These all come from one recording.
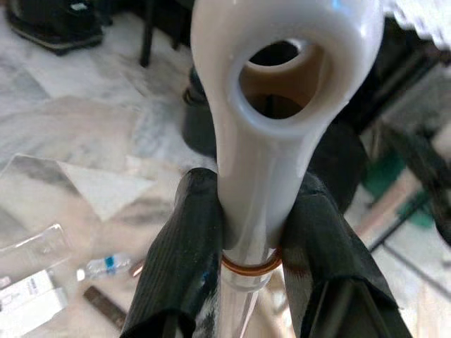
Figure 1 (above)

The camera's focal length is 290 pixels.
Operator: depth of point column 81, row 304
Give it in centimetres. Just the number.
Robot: 67.5
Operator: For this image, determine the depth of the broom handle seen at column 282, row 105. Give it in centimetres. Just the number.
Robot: 6.4
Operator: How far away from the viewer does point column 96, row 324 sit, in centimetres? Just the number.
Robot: 66.3
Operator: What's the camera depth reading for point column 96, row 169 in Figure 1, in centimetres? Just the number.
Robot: 90.7
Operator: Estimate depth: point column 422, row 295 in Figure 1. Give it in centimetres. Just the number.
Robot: 103.0
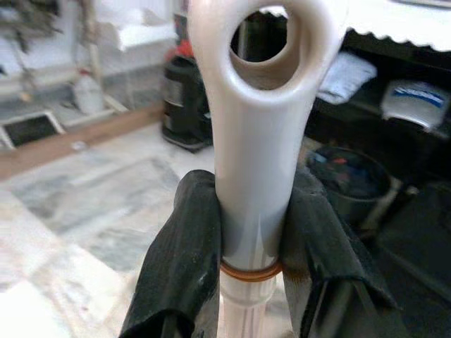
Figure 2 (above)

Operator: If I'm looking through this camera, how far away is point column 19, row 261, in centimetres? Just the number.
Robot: 91.8
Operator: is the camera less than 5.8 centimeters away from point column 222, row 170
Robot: no
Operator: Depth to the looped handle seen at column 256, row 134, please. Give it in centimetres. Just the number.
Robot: 6.1
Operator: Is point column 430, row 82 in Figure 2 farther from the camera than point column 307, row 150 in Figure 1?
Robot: yes
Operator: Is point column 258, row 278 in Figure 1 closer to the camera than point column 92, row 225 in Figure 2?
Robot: yes
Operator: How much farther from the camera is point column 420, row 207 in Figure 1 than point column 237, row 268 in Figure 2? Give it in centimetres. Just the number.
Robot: 79.4
